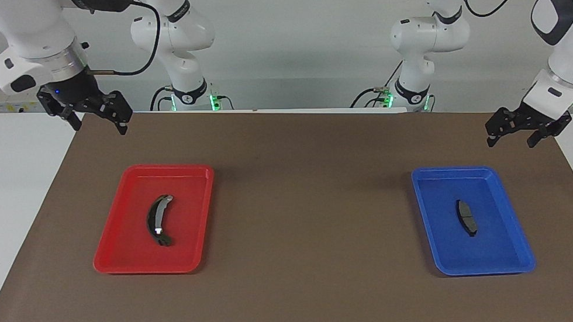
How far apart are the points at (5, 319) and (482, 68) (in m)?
2.163
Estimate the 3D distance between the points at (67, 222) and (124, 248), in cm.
19.0
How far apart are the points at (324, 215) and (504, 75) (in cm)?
154.1
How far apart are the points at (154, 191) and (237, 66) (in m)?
1.004
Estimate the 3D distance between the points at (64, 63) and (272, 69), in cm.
139.0
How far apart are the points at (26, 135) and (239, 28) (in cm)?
95.9
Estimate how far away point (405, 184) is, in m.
1.074
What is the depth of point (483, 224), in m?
0.996
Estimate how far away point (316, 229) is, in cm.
98.6
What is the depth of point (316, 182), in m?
1.075
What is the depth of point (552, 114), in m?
0.599
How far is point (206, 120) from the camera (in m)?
1.212
